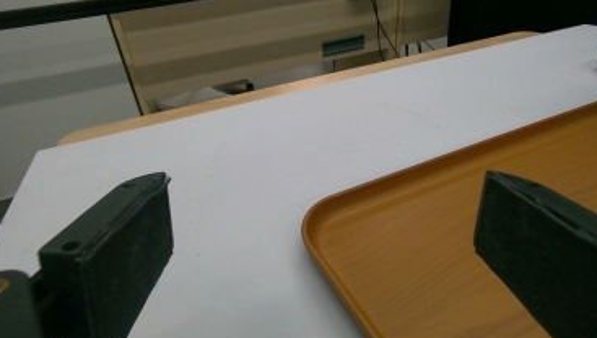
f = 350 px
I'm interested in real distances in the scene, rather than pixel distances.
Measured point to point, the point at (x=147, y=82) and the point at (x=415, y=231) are 1.310 metres apart.
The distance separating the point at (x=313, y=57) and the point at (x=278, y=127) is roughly 1.245 metres.
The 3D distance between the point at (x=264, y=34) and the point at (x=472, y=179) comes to 1.280 metres.
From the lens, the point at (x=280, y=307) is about 0.176 metres away.
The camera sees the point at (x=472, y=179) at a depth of 0.250 metres.
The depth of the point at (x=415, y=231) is 0.211 metres.
